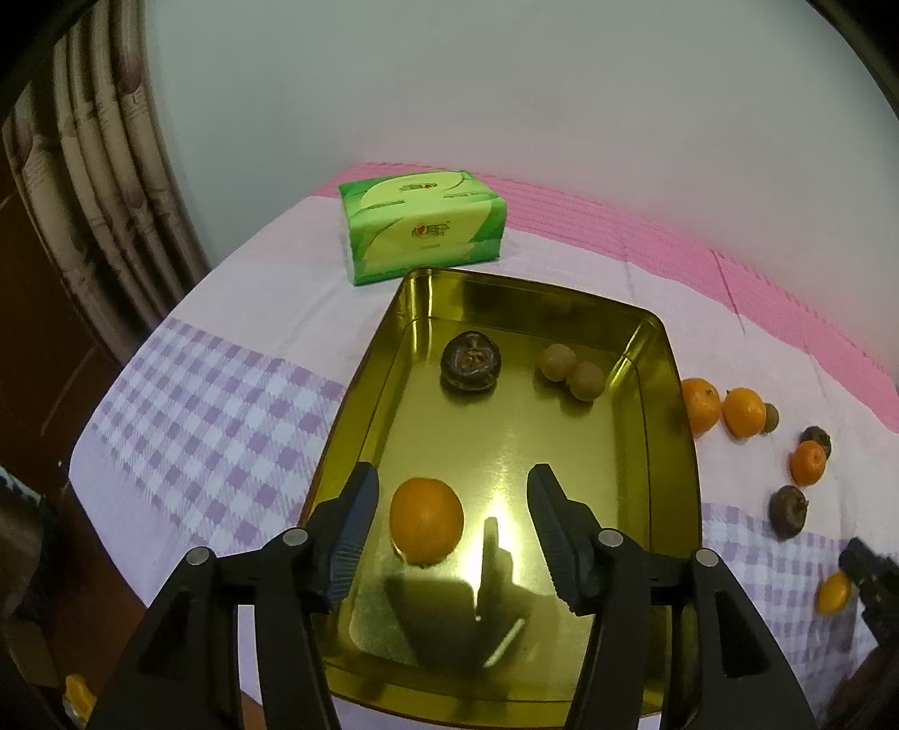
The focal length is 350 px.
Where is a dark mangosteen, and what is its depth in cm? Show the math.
Pixel: (470, 368)
Endpoints: (471, 331), (471, 393)
Apparent size = 393 − 331 = 62 px
Physical size ≈ 4.0 cm
Distance = focal length × physical size / apparent size = 350 × 4.0 / 62 = 22.6 cm
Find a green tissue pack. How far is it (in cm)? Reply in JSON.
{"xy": [421, 225], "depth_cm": 25.1}
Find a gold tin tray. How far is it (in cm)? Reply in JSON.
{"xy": [668, 494], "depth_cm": 15.7}
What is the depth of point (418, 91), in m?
0.360
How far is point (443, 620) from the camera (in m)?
0.139
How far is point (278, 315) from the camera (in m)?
0.255
